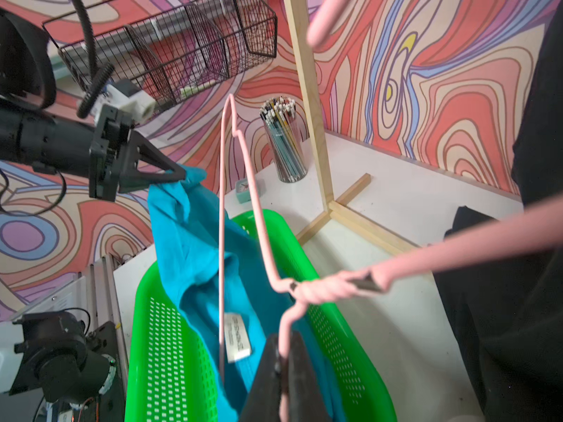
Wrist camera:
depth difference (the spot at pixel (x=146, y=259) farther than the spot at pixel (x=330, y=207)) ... 82 millimeters.
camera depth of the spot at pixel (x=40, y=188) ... 495 millimeters.
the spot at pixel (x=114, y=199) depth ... 311 millimeters.
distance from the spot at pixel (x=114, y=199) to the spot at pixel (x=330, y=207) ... 370 millimeters.
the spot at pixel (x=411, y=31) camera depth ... 472 millimeters.
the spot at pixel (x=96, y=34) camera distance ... 441 millimeters.
